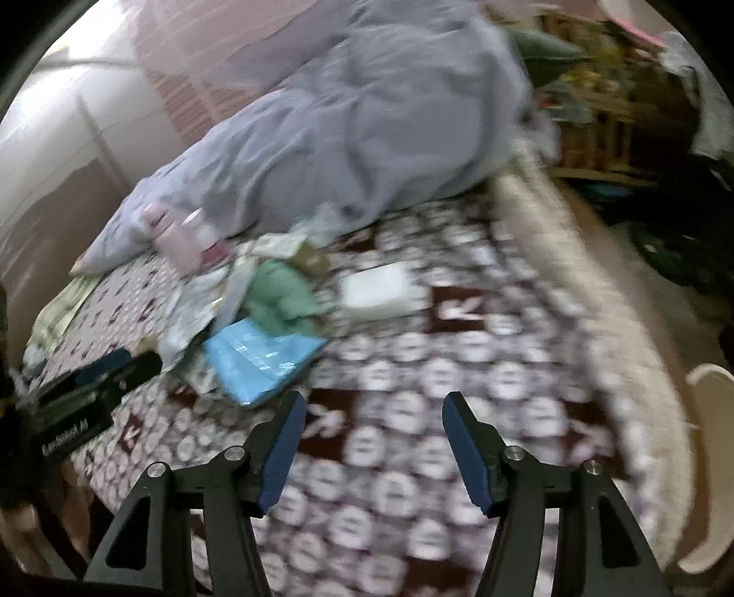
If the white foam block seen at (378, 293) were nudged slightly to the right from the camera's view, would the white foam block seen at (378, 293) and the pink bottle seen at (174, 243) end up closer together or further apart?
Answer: further apart
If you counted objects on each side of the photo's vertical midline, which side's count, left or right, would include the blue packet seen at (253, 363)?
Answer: left
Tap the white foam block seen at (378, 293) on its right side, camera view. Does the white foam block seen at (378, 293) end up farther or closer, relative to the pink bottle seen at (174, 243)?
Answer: closer
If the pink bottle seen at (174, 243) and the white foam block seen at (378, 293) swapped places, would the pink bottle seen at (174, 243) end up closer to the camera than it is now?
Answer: yes
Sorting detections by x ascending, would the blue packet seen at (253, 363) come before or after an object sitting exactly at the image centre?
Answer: before
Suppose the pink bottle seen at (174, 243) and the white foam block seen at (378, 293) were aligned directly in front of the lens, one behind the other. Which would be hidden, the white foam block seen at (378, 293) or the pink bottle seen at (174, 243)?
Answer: the pink bottle
